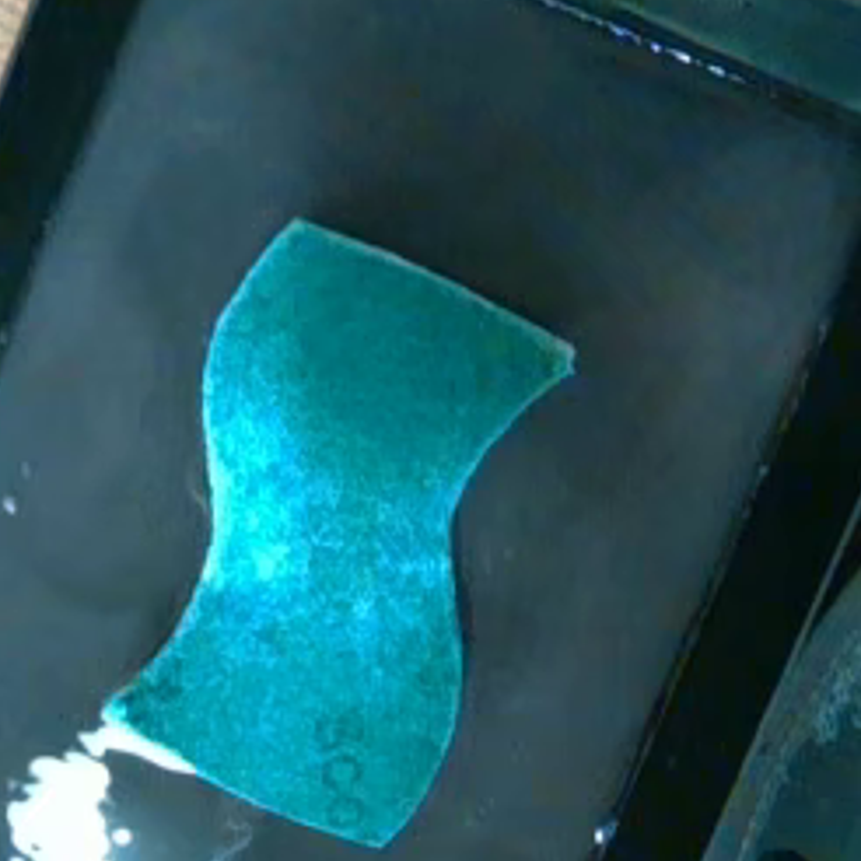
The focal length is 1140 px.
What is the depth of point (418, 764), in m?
0.242
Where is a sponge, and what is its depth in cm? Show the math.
Pixel: (372, 369)
Opposite edges: (248, 801), (418, 267)
Apparent span = √((418 − 248)² + (801 − 267)²) = 560 px
Real span ≈ 11.7 cm
Depth = focal length × real span / apparent span = 1140 × 11.7 / 560 = 23.8 cm
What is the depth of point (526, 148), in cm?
25.8
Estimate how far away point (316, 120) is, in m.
0.258
